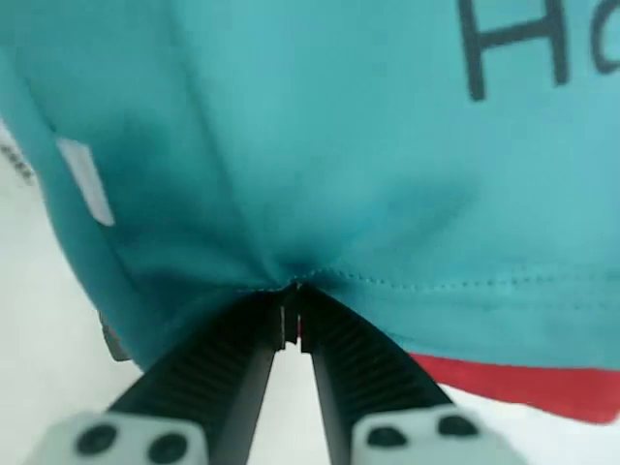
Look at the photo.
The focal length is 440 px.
**Question:** Let me know whether the spot at [214, 425] is farther from the camera than 6 cm.
**Answer:** Yep

**Question:** Please report the distance between the lens and the spot at [46, 375]. Use cm. Reply in plain English.
**Answer:** The spot at [46, 375] appears at a camera distance of 19.2 cm.

**Question:** Is the spot at [353, 355] nearer to the camera than the spot at [79, 400], or the other way round? Reply in plain English.
**Answer:** Of the spot at [79, 400] and the spot at [353, 355], nearest the camera position is the spot at [353, 355].

**Question:** Does the spot at [59, 413] or the spot at [423, 427] sit farther from the camera? Reply in plain English.
**Answer:** Given the spot at [59, 413] and the spot at [423, 427], the farther one from the lens is the spot at [59, 413].

**Question:** What's the distance to the white tabletop at [39, 388] from the camera position? Use cm. Reply in plain English.
**Answer:** The distance between the lens and the white tabletop at [39, 388] is 19.5 cm.

**Question:** Need depth of the spot at [55, 408] from the camera. Use cm. Reply in plain English.
**Answer:** In this image, the depth of the spot at [55, 408] is roughly 19.9 cm.

